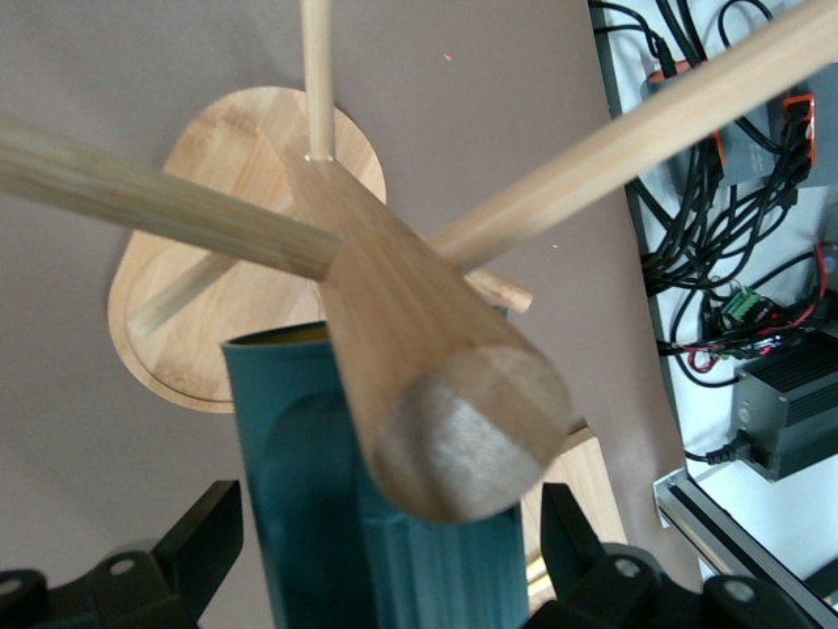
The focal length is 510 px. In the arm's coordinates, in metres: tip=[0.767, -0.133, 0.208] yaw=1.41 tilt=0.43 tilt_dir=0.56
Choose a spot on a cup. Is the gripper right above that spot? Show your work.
Cup: pixel (316, 526)
Where the gripper would land: (318, 300)
Offset right in the picture ~ -0.024 m
Offset up in the picture ~ 0.051 m, ignoring height (the point only appears below the landing spot because of the viewpoint)
Picture right, in the arm's axes = (cos(yaw), sin(yaw)) = (cos(1.41), sin(1.41)) = (0.160, 0.987)
Picture up, in the arm's axes = (-sin(yaw), cos(yaw)) = (-0.987, 0.160)
Move = offset right * picture right + offset up * picture up = -0.024 * (0.160, 0.987) + 0.051 * (-0.987, 0.160) = (-0.054, -0.016) m
New position = tip + move = (0.767, -0.133) + (-0.054, -0.016) = (0.713, -0.149) m
Distance to move = sqrt((-0.054)**2 + (-0.016)**2) = 0.056 m
Lined up (within 0.02 m)? 0.056 >= 0.02, so no
